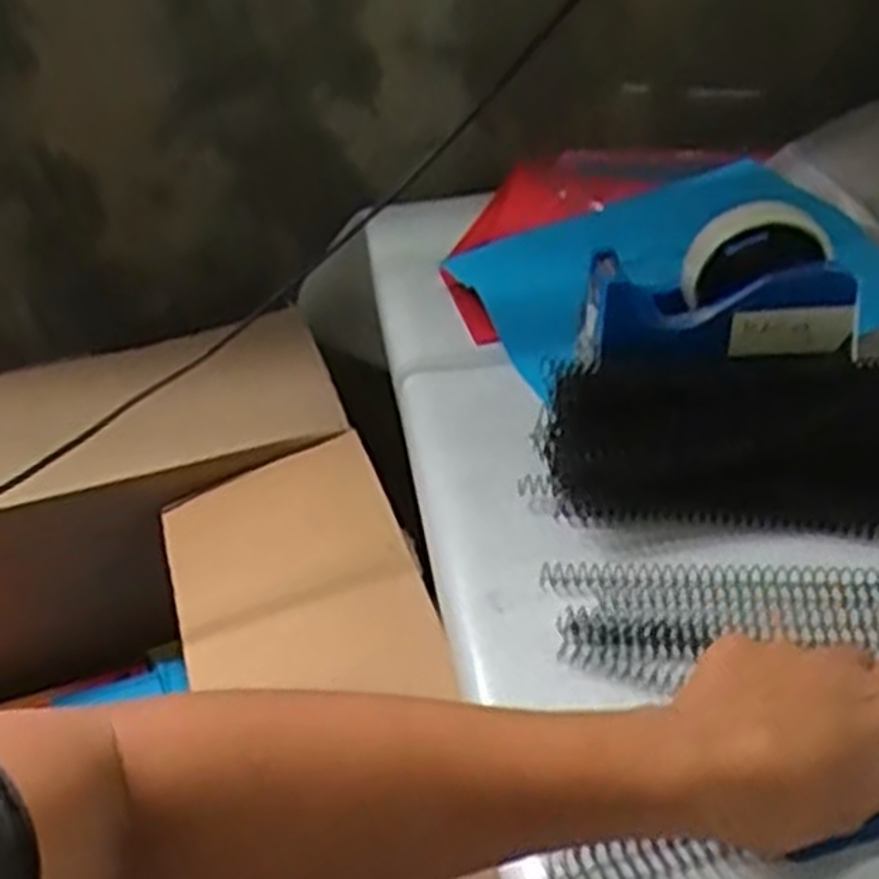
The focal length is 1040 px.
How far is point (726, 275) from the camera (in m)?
0.584
